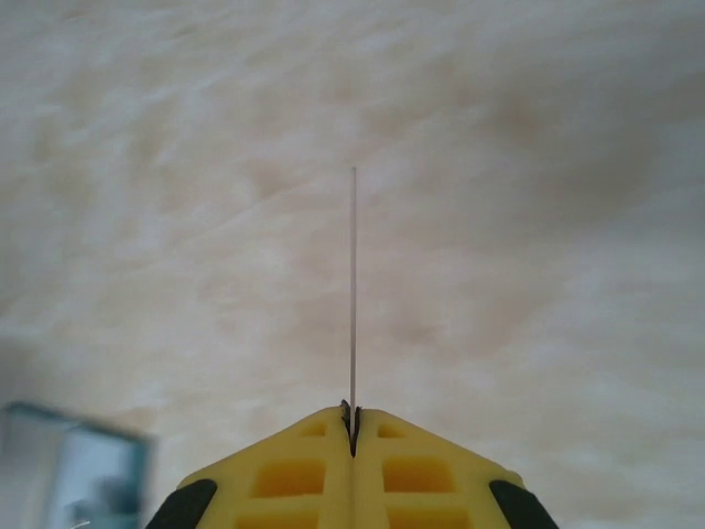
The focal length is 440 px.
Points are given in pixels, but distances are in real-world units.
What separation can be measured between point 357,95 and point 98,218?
23.8 cm

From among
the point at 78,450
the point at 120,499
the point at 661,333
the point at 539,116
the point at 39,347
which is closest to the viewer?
the point at 661,333

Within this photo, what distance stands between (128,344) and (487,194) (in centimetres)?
27.2

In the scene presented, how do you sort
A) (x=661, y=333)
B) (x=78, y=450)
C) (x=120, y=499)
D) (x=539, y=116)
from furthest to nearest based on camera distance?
(x=78, y=450) > (x=120, y=499) > (x=539, y=116) > (x=661, y=333)

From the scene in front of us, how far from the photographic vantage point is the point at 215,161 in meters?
0.318

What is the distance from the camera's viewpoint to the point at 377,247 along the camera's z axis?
0.258 m

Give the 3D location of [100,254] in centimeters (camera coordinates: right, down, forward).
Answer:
(-20.4, -1.2, 34.8)

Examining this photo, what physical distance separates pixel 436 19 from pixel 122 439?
0.353m

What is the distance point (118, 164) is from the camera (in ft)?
1.176

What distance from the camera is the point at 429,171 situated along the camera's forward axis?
0.830ft

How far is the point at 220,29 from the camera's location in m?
0.340

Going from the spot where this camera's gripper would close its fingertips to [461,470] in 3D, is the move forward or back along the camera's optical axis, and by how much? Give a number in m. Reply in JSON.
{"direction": "back", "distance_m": 0.027}

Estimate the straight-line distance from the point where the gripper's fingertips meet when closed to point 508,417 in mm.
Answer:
149

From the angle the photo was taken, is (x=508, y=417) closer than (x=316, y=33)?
Yes

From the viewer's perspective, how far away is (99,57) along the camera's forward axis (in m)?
0.394

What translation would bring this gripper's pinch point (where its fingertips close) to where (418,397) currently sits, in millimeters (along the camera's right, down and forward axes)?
(35, 34, 140)

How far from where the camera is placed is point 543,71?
0.779 ft

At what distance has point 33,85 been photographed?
42.7 cm

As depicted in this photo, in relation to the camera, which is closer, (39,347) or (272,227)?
(272,227)

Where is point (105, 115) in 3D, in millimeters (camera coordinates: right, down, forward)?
(-217, -135, 377)

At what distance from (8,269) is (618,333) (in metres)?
0.481

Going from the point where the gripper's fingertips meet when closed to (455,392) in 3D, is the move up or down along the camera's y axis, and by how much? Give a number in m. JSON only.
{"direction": "down", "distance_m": 0.029}

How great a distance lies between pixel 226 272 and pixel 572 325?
0.214 m

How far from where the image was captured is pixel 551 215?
22.4cm

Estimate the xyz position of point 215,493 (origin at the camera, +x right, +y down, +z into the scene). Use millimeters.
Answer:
(-19, 31, 60)

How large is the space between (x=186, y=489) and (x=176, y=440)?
0.260m
